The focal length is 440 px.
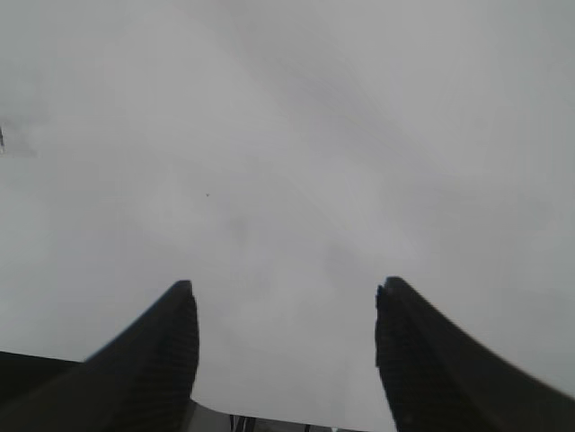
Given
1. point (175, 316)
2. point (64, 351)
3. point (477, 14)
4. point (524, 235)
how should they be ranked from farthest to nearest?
1. point (64, 351)
2. point (524, 235)
3. point (477, 14)
4. point (175, 316)

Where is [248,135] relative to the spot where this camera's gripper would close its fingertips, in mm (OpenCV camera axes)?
(-22, -61, 127)

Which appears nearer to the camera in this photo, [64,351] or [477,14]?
[477,14]

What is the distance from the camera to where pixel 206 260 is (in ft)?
0.882

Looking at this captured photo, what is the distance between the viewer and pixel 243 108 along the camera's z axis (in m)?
0.244

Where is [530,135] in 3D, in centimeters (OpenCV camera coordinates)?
(13.3, -3.5, 24.5)

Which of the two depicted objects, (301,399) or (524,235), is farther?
(301,399)

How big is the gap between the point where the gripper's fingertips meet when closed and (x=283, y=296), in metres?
0.157

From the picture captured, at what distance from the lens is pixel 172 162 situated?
25.3 centimetres

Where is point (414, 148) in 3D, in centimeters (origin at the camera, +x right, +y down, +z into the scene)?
(7.0, -2.8, 24.8)

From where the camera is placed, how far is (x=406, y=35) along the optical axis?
233mm

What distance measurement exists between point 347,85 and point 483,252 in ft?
0.419

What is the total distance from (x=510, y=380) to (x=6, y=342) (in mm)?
312

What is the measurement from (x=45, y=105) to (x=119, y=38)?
0.188ft

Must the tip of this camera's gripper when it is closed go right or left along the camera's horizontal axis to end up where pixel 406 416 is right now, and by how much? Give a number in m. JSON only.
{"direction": "right", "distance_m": 0.026}

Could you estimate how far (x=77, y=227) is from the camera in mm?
265

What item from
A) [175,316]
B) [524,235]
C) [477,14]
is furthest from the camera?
[524,235]

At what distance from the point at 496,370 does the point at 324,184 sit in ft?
0.603

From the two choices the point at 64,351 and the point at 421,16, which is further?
the point at 64,351

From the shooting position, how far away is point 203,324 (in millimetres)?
280

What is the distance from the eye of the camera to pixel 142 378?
76mm

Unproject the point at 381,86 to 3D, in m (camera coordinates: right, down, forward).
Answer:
(0.050, -0.061, 0.240)

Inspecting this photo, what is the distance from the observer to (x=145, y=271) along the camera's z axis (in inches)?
10.68

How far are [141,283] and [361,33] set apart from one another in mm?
194

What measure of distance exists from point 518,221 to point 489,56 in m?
0.095

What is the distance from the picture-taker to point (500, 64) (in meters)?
0.235

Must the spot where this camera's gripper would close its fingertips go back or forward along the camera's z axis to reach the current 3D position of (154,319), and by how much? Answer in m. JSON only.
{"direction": "back", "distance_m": 0.028}
